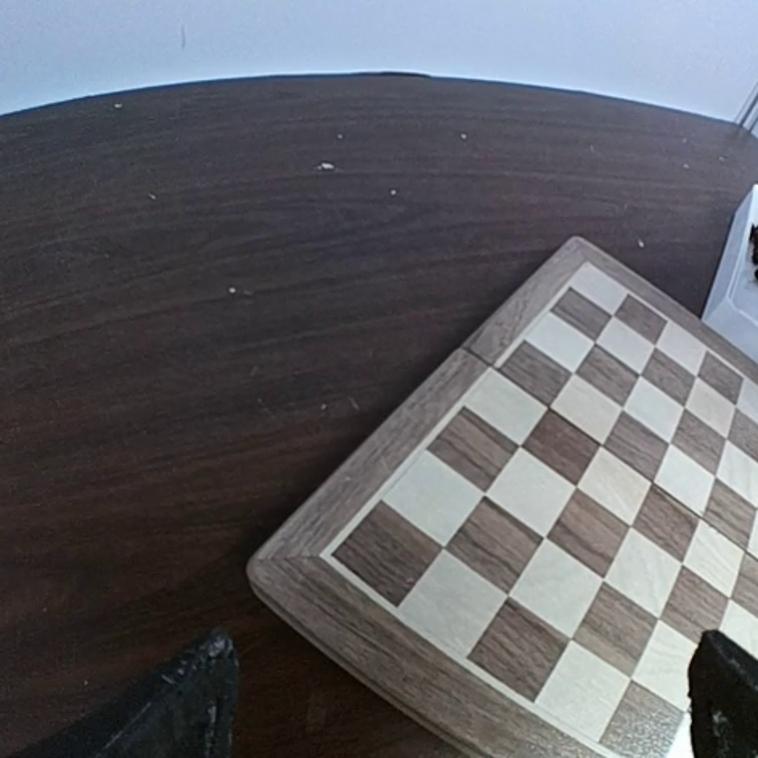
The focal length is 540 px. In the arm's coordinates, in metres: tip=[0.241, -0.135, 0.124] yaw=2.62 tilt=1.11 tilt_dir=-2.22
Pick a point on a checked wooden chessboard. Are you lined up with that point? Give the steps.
Checked wooden chessboard: pixel (593, 493)
Going straight down, the gripper lands at: (397, 704)
Gap right in the image ≈ 0.079 m
Gap up in the image ≈ 0.091 m
Image right, in the arm's axes = (cos(yaw), sin(yaw)) = (cos(2.62), sin(2.62)) = (-0.867, 0.498)
Image up, in the arm's axes = (-sin(yaw), cos(yaw)) = (-0.498, -0.867)
Move = gap right × image right + gap up × image up = 0.079 × (-0.867, 0.498) + 0.091 × (-0.498, -0.867) = (-0.114, -0.040) m
New position = tip + move = (0.241, -0.135) + (-0.114, -0.040) = (0.127, -0.175) m
Length of the move = √((-0.114)² + (-0.040)²) = 0.121 m
Lined up (within 0.02 m)? 0.121 ≥ 0.02, so no
